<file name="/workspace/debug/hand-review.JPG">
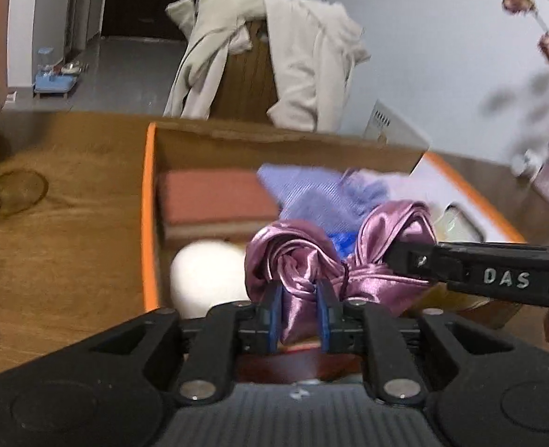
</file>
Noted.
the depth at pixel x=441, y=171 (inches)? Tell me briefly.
15.0 inches from the camera.
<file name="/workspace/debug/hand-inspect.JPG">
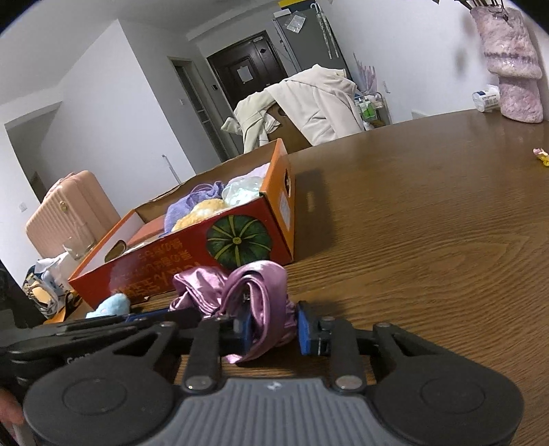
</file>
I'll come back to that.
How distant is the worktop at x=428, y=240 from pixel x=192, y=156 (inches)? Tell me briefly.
Just about 115.3 inches.
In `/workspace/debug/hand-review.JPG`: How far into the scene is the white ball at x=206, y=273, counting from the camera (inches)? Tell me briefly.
About 8.8 inches from the camera.
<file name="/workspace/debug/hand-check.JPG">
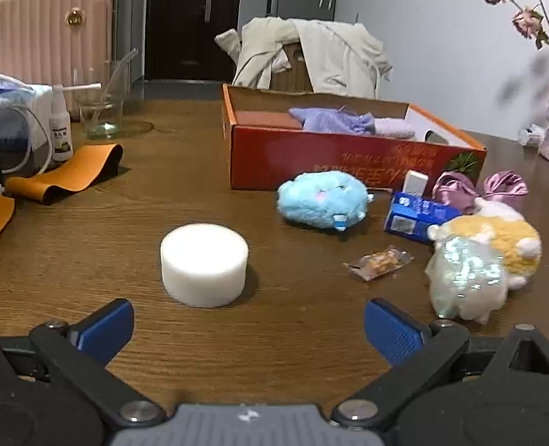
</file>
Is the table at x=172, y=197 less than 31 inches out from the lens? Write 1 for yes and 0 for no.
1
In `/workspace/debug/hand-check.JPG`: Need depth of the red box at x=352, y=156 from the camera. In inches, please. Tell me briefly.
15.4 inches or so.
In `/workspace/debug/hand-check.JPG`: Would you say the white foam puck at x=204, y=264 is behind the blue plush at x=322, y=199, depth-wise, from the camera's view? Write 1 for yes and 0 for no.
0
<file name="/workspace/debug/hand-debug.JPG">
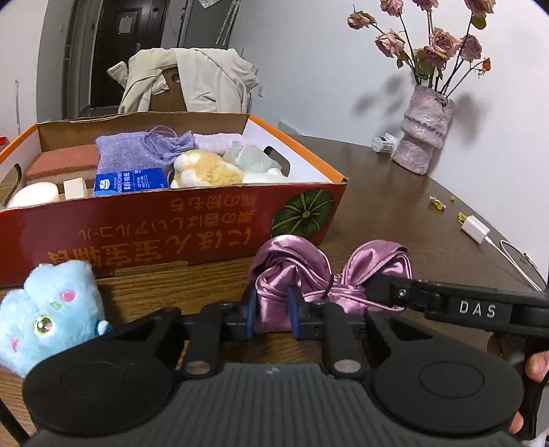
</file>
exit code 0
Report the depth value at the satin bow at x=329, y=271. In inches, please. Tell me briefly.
Looks like 6.7 inches.
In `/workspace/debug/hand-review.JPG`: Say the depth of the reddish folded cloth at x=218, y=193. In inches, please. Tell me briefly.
Looks like 11.7 inches.
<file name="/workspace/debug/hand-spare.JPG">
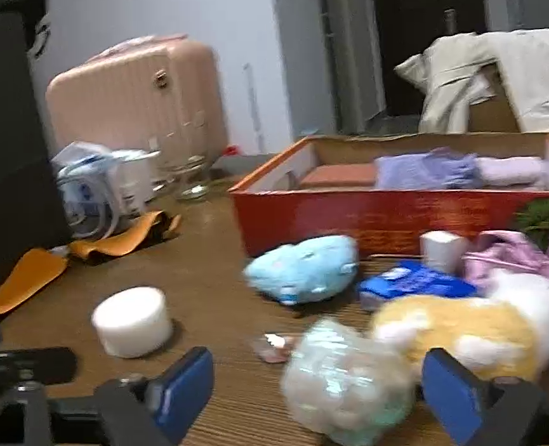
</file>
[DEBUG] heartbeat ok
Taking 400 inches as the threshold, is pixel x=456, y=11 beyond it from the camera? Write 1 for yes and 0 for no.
0
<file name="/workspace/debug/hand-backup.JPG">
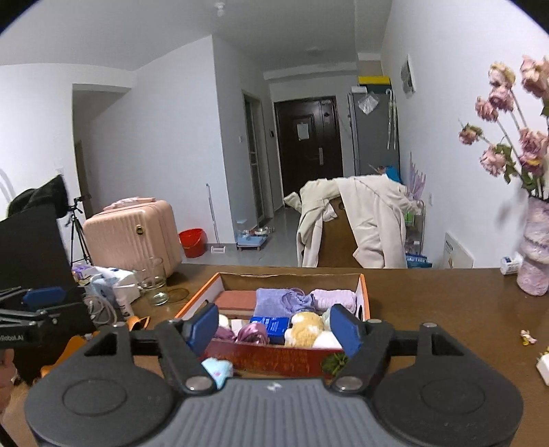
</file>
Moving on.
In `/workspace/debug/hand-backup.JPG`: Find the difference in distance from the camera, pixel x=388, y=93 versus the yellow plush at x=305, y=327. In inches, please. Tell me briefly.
I'd say 76.2 inches.
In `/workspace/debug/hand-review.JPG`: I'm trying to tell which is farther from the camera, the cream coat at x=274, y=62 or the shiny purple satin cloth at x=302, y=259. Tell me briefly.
The cream coat lies farther out.
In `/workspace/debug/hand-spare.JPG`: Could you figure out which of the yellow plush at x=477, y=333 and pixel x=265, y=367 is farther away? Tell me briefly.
Pixel x=265, y=367.
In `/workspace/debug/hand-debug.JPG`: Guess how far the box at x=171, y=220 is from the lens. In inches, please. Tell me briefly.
I'd estimate 6.0 inches.
